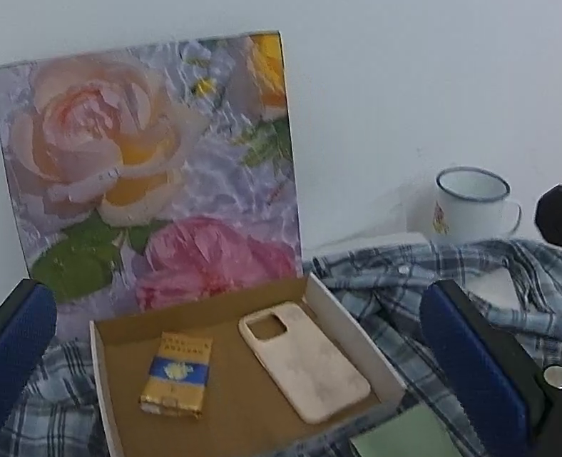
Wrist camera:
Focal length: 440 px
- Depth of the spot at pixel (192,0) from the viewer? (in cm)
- 38.7 centimetres
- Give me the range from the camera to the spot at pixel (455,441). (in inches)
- 13.1 inches
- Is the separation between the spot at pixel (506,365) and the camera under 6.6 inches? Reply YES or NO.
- YES
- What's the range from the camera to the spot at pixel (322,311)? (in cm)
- 46.3 centimetres
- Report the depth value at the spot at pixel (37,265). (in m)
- 0.391 metres
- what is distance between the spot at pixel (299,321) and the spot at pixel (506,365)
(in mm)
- 381 millimetres
